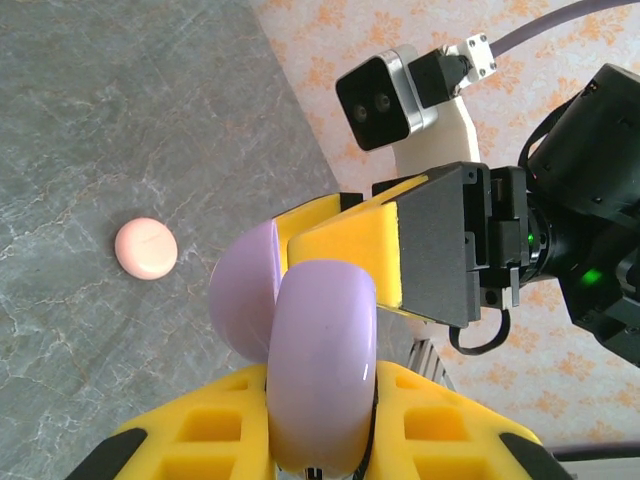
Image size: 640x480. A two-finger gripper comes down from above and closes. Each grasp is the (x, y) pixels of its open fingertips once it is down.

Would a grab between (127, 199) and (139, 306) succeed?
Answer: Yes

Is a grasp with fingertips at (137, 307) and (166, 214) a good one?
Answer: Yes

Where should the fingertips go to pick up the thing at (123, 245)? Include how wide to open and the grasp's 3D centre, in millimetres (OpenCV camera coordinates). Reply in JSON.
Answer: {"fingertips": [[117, 212], [165, 289]], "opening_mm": 71, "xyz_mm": [-138, 9, 314]}

